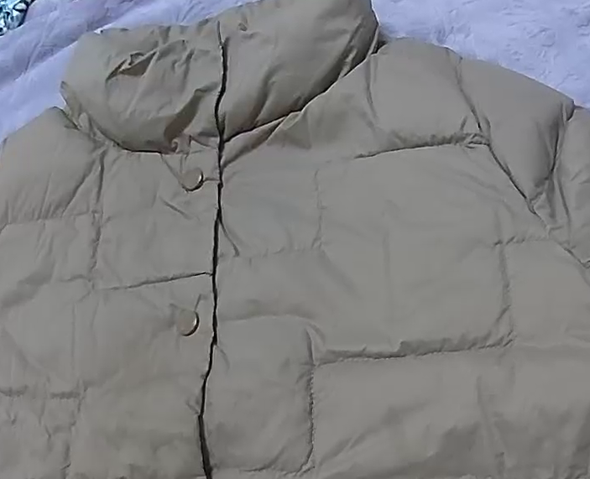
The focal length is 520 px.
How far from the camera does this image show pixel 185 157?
0.359m

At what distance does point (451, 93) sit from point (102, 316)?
25.9 cm

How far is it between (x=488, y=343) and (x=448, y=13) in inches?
11.62

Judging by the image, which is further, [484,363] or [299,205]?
[299,205]

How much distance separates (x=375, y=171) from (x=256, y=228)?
0.260 feet

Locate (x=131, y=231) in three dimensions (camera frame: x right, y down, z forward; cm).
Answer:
(-11.1, -0.9, 34.1)

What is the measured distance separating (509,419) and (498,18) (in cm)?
32.8

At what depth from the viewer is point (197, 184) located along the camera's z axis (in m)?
0.348

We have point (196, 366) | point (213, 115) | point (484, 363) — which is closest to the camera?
point (484, 363)

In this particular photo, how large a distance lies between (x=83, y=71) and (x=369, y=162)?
238 millimetres

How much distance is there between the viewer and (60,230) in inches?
13.90

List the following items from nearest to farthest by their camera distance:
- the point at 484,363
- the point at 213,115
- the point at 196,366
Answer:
the point at 484,363
the point at 196,366
the point at 213,115

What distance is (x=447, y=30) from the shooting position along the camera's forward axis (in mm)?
383

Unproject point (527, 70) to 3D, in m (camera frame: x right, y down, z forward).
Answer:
(0.166, -0.136, 0.349)

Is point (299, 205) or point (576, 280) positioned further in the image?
point (299, 205)

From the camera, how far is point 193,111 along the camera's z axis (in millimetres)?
352

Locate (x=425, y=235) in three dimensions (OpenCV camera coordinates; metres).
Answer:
(0.070, -0.003, 0.275)

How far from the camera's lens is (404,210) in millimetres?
287

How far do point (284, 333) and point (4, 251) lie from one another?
236mm

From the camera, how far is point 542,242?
255mm

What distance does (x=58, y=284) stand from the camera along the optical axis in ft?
1.091

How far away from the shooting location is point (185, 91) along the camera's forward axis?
1.149 feet

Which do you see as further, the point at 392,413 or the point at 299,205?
the point at 299,205
